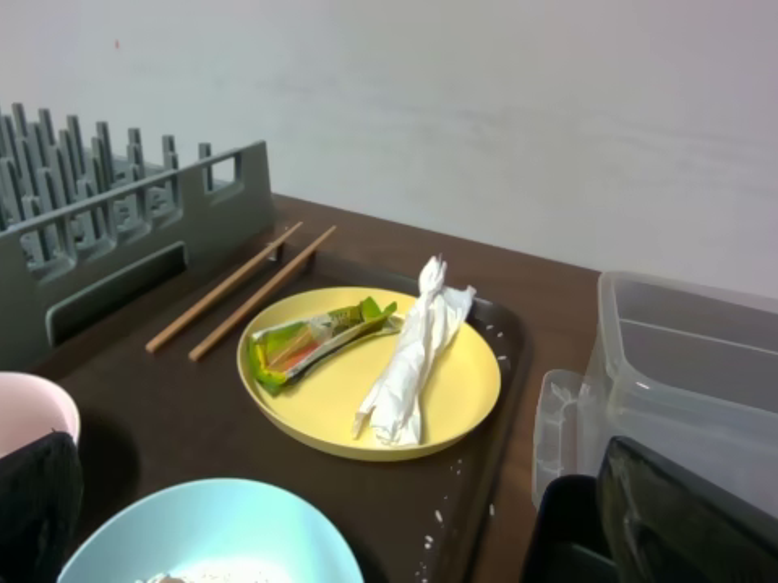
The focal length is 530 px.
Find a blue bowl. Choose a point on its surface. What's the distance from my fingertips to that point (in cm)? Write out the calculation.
Where the fingertips would meet: pixel (331, 482), depth ≈ 9.5 cm
Blue bowl: pixel (242, 520), depth ≈ 23.9 cm
Ahead = object depth - fingertip depth = 23.9 - 9.5 = 14.4 cm
Right of the fingertips ≈ -4.1 cm
Down from the fingertips ≈ 7.1 cm
Straight-line distance = √(ahead² + right² + down²) = √(14.4² + (-4.1)² + 7.1²) = 16.6 cm
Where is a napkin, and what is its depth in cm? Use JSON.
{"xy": [436, 316], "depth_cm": 40.6}
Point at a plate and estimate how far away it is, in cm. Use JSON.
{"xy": [313, 407], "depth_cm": 34.8}
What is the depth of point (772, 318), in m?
0.314
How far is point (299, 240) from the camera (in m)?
0.589
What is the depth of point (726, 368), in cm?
33.6
